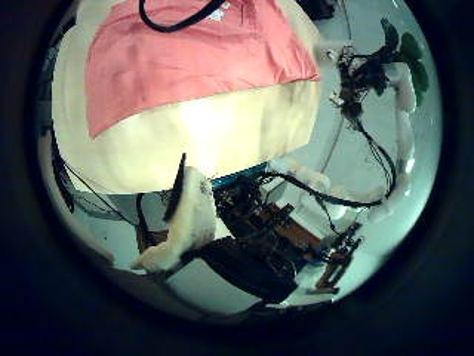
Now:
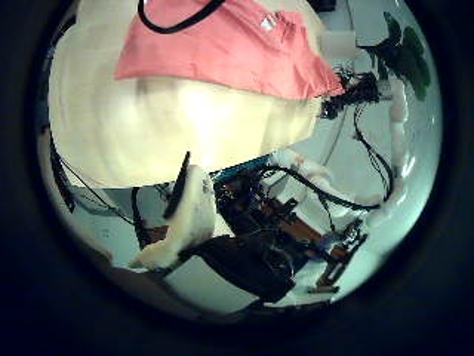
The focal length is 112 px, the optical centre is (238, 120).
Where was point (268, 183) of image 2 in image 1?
[267, 189]
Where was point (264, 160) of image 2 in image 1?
[262, 168]
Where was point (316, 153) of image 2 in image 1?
[313, 162]
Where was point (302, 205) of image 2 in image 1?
[300, 210]
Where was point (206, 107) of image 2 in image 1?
[202, 113]
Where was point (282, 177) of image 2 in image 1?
[280, 183]
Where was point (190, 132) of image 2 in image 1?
[186, 137]
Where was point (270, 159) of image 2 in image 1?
[268, 166]
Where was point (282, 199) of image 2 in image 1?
[280, 204]
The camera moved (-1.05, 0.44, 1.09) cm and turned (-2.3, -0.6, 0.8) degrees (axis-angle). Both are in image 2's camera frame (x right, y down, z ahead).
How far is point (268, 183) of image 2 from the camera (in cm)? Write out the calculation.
Match in image 1: (267, 189)
Lens distortion: too large to triangulate
Depth ≈ 115.0 cm
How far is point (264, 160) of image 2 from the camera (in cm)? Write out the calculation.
Match in image 1: (262, 168)
Lens distortion: small
Corrected for the turn = (262, 168) rotated by (2.3, 0.6, -0.8) degrees = (263, 163)
Disparity in y = 163 - 160 = 3 px, too small to triangulate
Depth ≈ 55.3 cm
